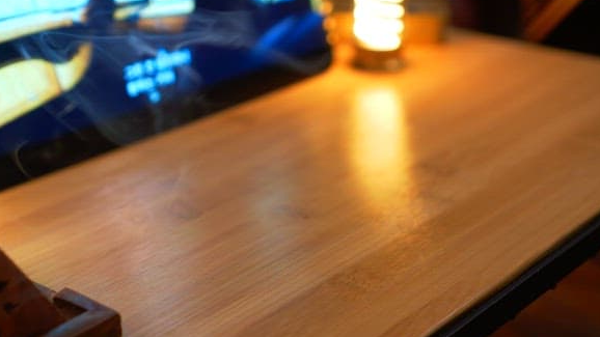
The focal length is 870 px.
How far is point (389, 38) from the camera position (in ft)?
3.97

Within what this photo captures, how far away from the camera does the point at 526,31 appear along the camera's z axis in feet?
4.69

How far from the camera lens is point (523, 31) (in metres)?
1.45

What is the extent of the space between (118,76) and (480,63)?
0.55 metres

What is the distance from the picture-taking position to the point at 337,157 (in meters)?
0.96

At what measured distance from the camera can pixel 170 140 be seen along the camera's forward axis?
1.00 meters

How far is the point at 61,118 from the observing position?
0.86m

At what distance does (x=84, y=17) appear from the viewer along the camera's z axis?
868 millimetres

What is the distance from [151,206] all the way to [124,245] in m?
0.08

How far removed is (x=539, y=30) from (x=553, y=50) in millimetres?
129

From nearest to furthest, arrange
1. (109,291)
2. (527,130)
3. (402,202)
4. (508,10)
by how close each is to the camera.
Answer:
1. (109,291)
2. (402,202)
3. (527,130)
4. (508,10)

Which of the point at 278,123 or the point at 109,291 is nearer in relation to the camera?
the point at 109,291

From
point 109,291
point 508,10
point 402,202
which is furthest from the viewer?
point 508,10

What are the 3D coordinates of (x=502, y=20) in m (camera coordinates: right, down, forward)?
(0.37, -0.27, 1.59)

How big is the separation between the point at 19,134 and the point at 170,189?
16cm

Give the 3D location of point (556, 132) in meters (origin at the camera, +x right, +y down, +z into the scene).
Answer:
(0.29, -0.04, 1.00)

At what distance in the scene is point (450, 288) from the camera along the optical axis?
71 centimetres

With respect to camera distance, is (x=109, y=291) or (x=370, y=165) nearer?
(x=109, y=291)

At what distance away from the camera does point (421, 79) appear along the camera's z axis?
1.19m

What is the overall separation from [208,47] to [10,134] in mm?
252

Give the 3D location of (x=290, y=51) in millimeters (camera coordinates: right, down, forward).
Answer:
(-12, -143, 1067)

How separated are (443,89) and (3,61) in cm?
57

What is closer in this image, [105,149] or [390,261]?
[390,261]
